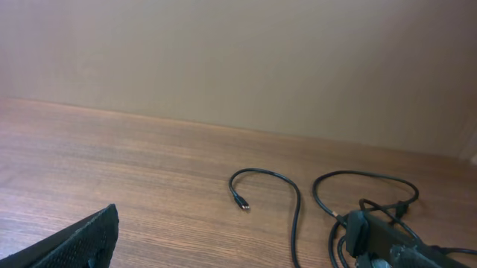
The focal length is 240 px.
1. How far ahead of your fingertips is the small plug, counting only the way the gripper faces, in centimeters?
22.7
